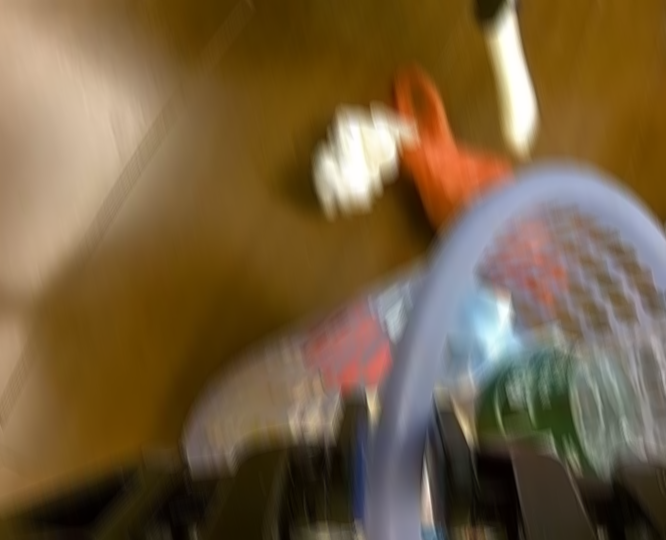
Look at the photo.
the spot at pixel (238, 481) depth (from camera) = 3.1 inches
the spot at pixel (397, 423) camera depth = 4.4 inches
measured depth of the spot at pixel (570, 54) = 20.8 inches
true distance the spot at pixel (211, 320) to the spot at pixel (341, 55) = 6.8 inches
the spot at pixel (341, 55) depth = 14.4 inches
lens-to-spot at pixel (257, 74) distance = 13.0 inches
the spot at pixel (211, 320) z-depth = 12.5 inches
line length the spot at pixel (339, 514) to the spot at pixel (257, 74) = 11.1 inches
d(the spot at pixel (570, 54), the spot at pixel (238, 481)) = 21.7 inches
